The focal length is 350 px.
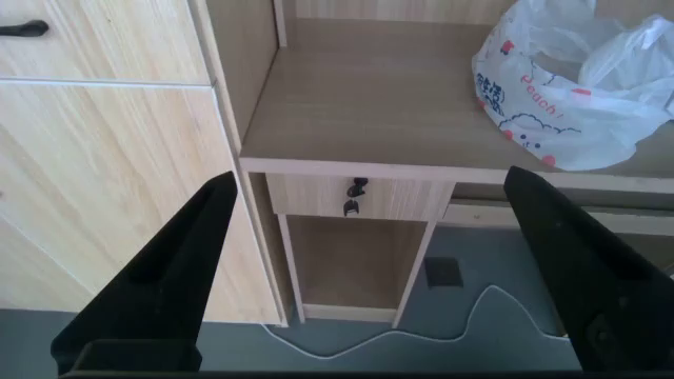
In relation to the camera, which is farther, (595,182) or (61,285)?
(61,285)

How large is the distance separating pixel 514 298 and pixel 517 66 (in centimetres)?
86.9

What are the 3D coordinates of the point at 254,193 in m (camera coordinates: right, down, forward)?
(-0.137, -0.008, 0.580)

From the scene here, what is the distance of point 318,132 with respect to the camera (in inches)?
21.07

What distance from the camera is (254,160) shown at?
0.501 metres

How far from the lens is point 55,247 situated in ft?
2.501

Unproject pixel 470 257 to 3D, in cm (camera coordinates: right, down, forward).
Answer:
(46.9, 20.7, 119.4)

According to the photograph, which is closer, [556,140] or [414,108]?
[556,140]

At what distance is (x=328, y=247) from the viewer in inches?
43.35

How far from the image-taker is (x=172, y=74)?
40.2 centimetres

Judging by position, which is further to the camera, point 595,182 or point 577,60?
point 577,60

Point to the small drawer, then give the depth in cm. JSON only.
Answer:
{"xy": [362, 200], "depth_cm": 56.8}

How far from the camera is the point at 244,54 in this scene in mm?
496

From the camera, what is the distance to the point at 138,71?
402 mm

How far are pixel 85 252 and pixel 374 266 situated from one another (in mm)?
750

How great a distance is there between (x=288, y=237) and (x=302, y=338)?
47.4cm

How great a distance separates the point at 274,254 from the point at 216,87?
1.405 ft

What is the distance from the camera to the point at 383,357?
100.3 centimetres
